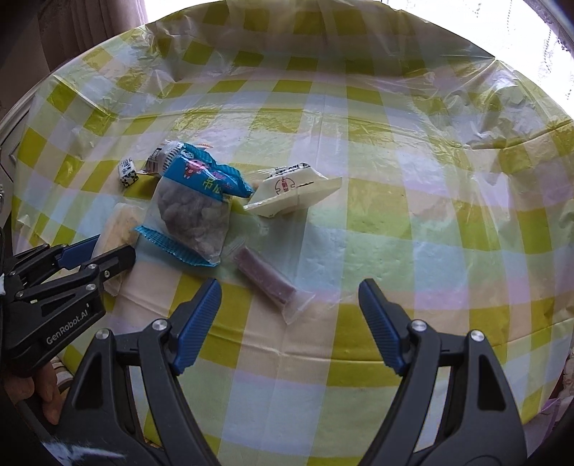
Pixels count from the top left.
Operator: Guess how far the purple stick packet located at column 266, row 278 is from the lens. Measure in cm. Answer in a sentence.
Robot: In camera coordinates, the purple stick packet located at column 266, row 278 has a depth of 13.4cm.
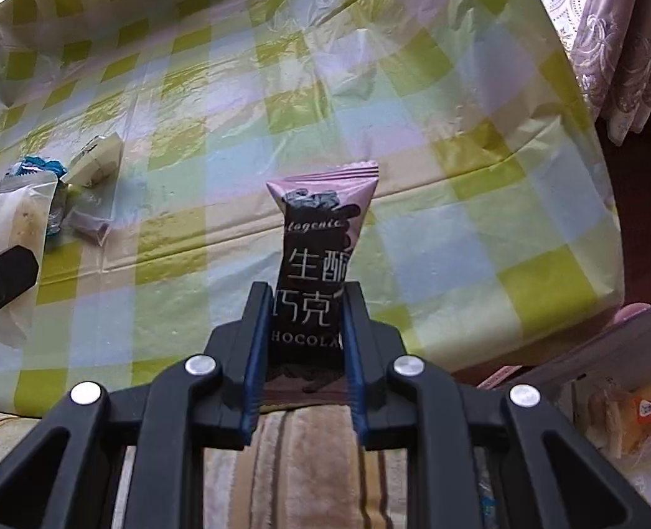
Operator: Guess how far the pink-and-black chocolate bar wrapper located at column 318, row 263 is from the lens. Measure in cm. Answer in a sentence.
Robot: In camera coordinates, the pink-and-black chocolate bar wrapper located at column 318, row 263 has a depth of 11.2cm.
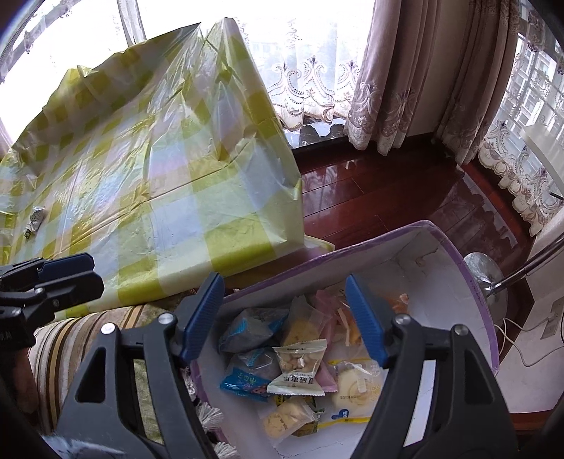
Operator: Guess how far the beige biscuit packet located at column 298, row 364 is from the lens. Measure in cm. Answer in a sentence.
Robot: In camera coordinates, the beige biscuit packet located at column 298, row 364 has a depth of 21.0cm.
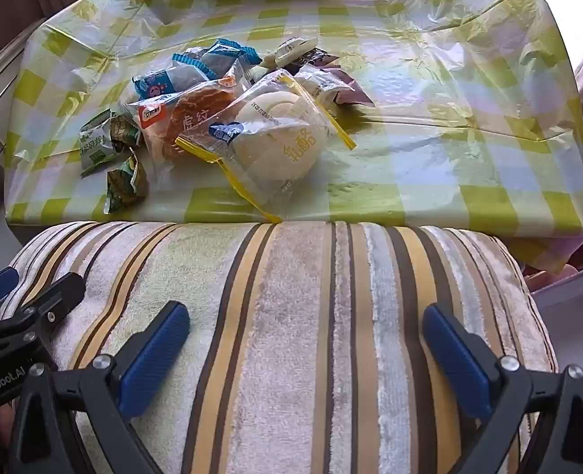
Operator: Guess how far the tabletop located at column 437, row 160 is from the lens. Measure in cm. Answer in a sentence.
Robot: In camera coordinates, the tabletop located at column 437, row 160 has a depth of 21.4cm.
